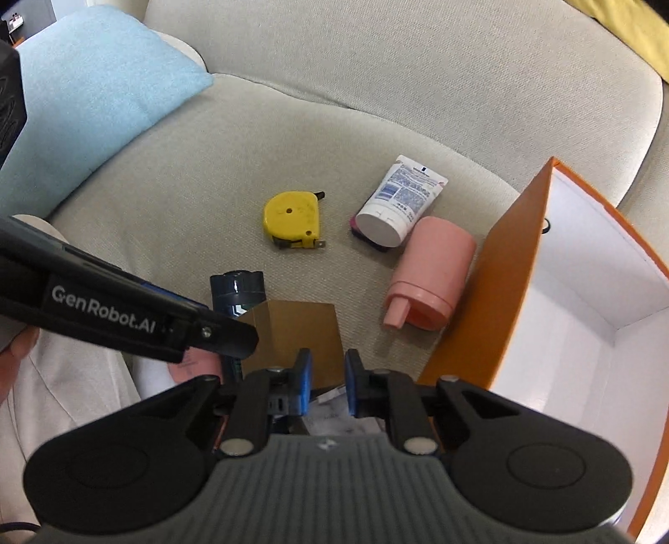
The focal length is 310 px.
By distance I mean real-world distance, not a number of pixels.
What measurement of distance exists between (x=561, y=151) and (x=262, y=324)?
386 mm

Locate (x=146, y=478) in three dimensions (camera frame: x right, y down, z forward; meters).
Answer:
(-0.035, 0.037, 0.043)

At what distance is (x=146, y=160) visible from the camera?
315 mm

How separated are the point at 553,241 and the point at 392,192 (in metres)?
0.144

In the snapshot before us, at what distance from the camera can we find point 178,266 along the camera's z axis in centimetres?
25.8

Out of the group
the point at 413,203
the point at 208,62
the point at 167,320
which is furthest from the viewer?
the point at 208,62

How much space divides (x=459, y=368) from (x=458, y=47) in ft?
1.165

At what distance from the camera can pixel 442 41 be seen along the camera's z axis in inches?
10.98

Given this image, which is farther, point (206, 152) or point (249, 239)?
point (206, 152)

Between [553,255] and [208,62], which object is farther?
[208,62]

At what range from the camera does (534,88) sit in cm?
26.0

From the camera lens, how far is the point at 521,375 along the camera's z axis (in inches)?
8.83

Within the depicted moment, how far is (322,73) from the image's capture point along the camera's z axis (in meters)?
0.373

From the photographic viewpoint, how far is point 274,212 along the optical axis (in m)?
0.261

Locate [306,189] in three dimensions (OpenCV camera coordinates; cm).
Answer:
(-2.7, -9.2, 29.8)

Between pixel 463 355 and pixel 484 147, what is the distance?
29.9cm

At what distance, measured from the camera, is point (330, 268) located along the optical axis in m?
0.263

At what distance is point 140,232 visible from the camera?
27.1cm

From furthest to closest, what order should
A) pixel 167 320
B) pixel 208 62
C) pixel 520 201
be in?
pixel 208 62 > pixel 520 201 > pixel 167 320

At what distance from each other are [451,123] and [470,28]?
13.4cm

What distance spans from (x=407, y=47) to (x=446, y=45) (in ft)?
0.162

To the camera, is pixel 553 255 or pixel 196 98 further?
pixel 196 98

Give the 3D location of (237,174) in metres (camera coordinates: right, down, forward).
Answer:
(-0.101, -0.114, 0.305)
